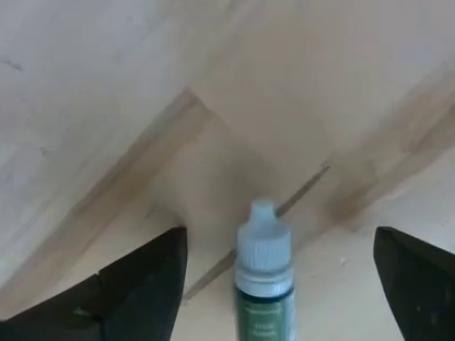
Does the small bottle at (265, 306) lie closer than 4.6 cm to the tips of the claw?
yep
